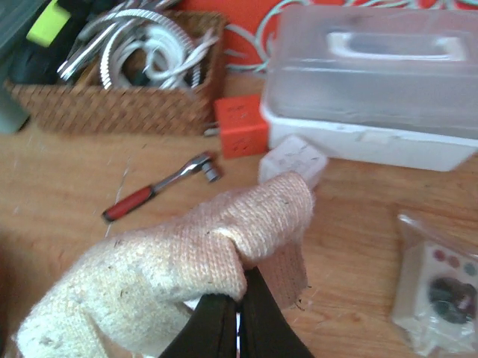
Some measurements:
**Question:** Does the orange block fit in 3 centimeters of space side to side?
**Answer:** No

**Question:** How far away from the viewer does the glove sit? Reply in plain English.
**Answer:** It's 8.4 centimeters away.

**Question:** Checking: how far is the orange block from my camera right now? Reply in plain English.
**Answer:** Maybe 34.9 centimeters.

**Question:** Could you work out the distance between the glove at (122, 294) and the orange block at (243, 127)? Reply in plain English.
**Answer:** Looks like 28.4 centimeters.

